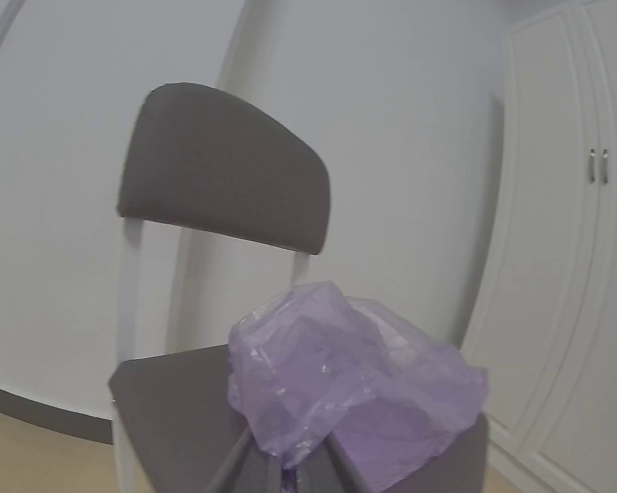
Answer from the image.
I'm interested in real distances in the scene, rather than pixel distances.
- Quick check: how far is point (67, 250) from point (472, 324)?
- roughly 50.6 inches
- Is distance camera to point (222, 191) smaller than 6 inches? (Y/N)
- N
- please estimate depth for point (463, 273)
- roughly 46.3 inches
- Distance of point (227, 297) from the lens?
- roughly 32.1 inches
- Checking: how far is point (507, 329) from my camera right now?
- roughly 31.1 inches
